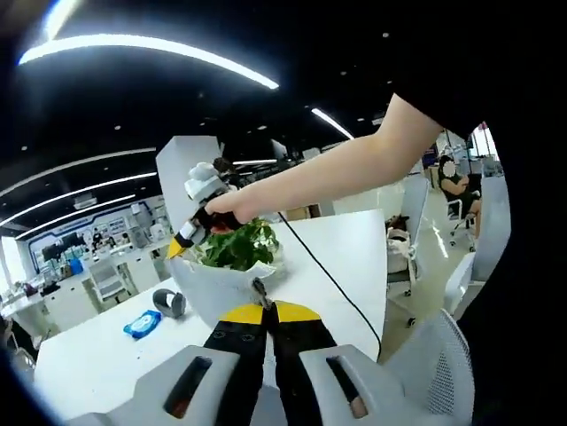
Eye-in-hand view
Question: Quick one: the spot at pixel (378, 354) nearer the lens than the spot at pixel (351, 147)?
Answer: no

Question: Measure how far the spot at pixel (179, 172) and the spot at pixel (269, 192) are from each other.
Answer: 346.9 cm

Question: I'd like the distance from the camera to the spot at pixel (179, 172).
Answer: 312.1 cm

